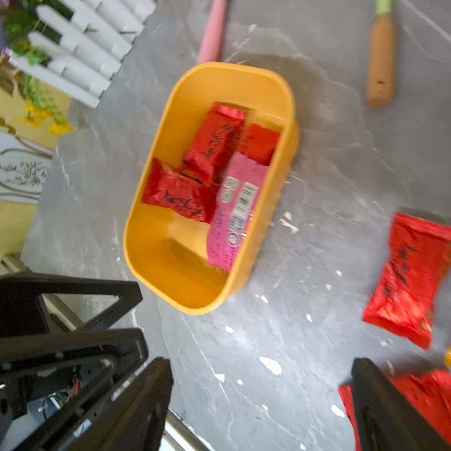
In a horizontally flipped copy of this photo, which side would the pink sachet at [245, 176] be on compared with the red sachet at [423, 241], right or left?
Right.

Facing the same way as the lens, would the red sachet at [423, 241] be off to your left or right?
Right.

